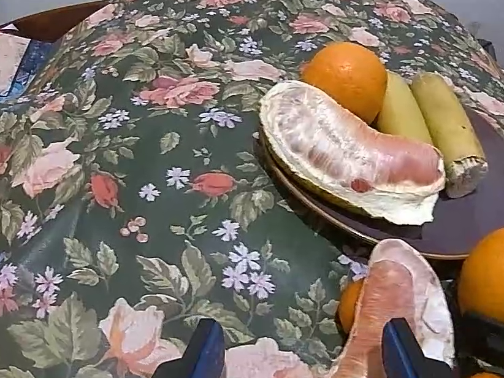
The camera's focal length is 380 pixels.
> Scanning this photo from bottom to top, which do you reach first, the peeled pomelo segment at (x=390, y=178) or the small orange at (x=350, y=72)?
the peeled pomelo segment
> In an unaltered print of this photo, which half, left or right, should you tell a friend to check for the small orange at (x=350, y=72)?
right
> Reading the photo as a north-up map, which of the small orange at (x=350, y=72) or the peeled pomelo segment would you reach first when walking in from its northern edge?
the small orange
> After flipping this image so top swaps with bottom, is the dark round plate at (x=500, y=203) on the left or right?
right
